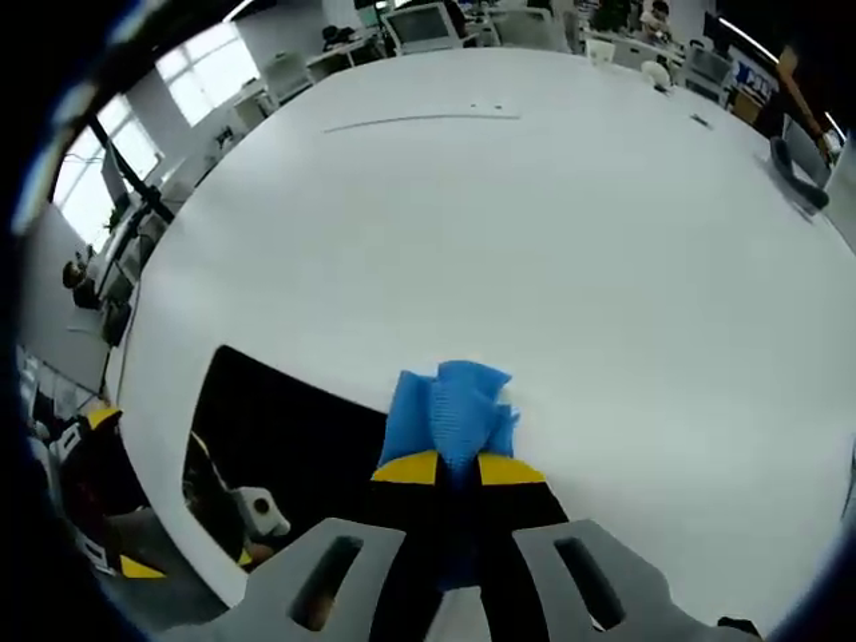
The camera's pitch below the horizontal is 61°.
